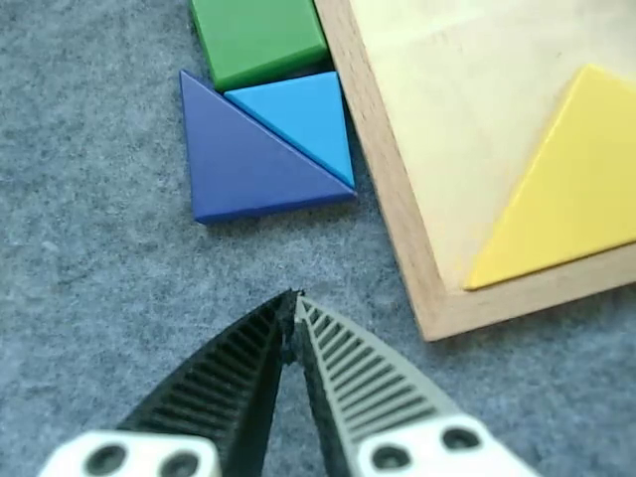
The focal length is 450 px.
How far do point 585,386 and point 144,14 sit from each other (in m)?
0.172

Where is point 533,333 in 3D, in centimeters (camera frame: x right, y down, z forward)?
(5.9, 2.6, 12.4)

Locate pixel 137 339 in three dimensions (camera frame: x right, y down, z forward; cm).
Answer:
(-5.5, 3.0, 13.8)

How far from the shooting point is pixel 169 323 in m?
0.137

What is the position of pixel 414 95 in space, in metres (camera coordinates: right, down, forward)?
(0.028, -0.042, 0.130)

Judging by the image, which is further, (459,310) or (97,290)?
(97,290)

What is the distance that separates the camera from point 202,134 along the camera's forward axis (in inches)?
5.10

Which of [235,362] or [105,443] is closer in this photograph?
[105,443]

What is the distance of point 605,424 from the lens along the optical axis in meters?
0.121

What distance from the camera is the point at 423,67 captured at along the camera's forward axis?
13.0cm

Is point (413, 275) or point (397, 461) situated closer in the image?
point (397, 461)

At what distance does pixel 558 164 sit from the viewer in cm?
11.7

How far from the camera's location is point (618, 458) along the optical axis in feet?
0.393

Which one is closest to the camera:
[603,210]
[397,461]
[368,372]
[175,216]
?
[397,461]

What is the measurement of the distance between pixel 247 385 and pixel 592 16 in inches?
5.29

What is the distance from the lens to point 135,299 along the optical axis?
139mm

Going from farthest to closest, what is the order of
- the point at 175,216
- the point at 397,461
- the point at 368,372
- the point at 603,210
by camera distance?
the point at 175,216 → the point at 603,210 → the point at 368,372 → the point at 397,461

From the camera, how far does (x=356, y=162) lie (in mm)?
133

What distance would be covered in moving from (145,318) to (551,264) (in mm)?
117

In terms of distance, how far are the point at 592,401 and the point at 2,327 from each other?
0.583ft

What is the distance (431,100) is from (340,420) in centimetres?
9.2

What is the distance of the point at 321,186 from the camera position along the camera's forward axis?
0.408ft

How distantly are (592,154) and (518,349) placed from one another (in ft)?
0.182
